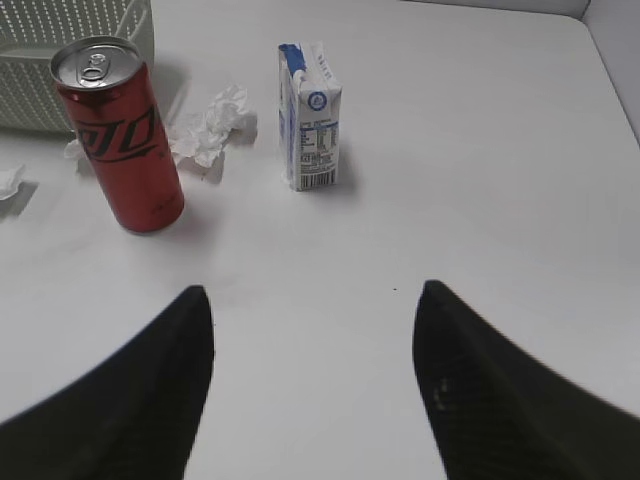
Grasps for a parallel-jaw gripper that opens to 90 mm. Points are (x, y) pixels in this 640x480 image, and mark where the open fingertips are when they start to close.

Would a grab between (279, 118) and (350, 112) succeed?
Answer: Yes

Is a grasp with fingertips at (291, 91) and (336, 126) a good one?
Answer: No

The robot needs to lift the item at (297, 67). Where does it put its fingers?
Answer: [[278, 113], [346, 103]]

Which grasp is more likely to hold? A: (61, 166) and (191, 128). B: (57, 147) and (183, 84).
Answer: B

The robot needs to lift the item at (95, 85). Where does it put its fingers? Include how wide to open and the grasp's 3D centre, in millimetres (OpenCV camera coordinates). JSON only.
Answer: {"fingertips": [[48, 116], [169, 86]], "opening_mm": 76, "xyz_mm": [-136, -78, 320]}

